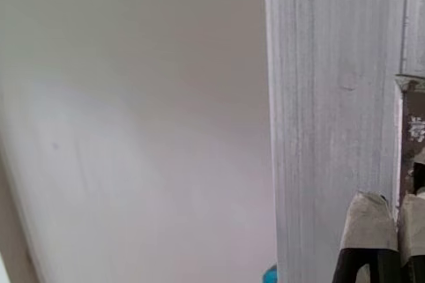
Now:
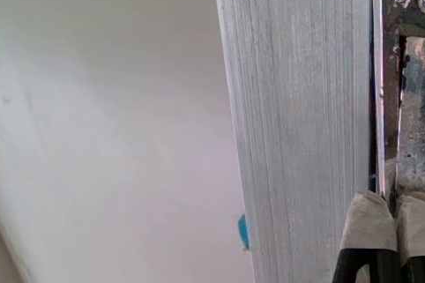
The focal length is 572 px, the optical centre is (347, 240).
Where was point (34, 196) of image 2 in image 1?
[72, 236]
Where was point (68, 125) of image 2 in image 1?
[112, 174]
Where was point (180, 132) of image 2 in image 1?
[217, 189]
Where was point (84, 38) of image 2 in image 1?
[136, 97]
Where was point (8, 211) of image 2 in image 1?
[45, 248]
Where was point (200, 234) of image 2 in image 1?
out of view
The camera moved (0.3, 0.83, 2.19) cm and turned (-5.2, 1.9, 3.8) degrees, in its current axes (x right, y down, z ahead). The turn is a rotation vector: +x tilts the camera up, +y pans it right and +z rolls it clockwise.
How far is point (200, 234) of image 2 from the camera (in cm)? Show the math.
Match in image 1: out of view, so can't triangulate
Depth ≈ 57.6 cm
